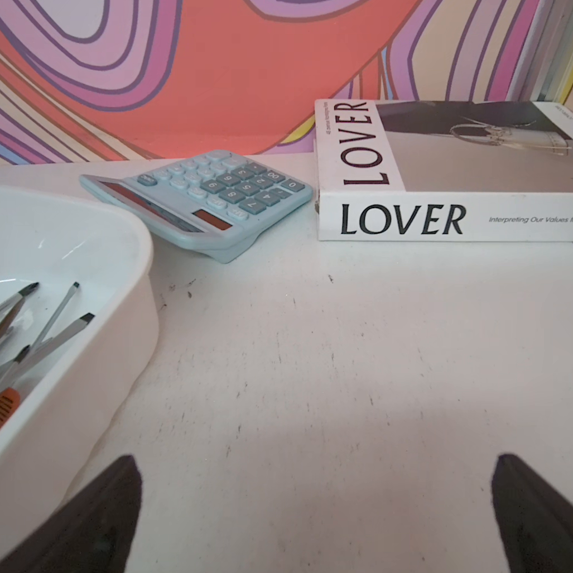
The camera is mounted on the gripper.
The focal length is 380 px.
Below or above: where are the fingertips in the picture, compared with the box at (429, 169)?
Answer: Below
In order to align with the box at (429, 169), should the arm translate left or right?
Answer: Right
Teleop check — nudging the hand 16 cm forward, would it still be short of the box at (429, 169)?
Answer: Yes
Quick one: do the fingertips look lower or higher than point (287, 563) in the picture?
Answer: Higher
